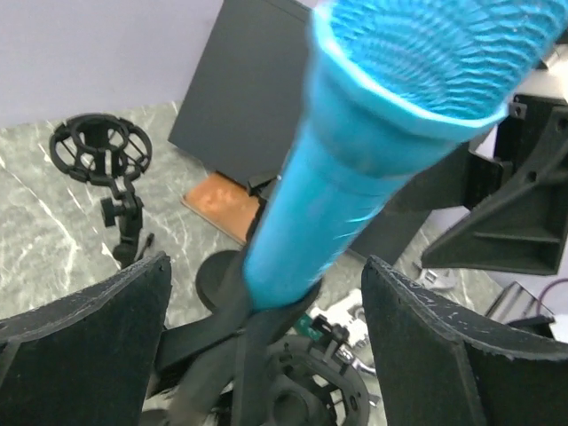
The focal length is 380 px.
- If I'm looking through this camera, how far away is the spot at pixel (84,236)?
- The spot at pixel (84,236) sits about 52.2 centimetres away.
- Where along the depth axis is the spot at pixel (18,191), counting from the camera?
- Approximately 53.2 centimetres.
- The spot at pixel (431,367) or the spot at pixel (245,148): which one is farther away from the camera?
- The spot at pixel (245,148) is the more distant one.
